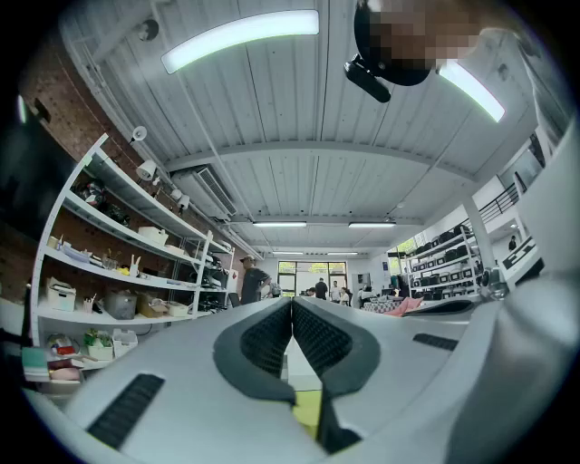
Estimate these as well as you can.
Estimate depth: pixel <174, 311>. Answer: 126 cm.
Estimate depth: pixel <275, 248>. Answer: 514 cm.
Estimate depth: pixel <380, 140>. Answer: 141 cm.
Estimate depth: pixel <299, 188>. Answer: 243 cm.
Estimate depth: pixel <166, 176>. Answer: 158 cm.
Estimate depth: pixel <185, 226>. Answer: 161 cm.
Estimate the camera's range to pixel <225, 195>. Answer: 229 cm.
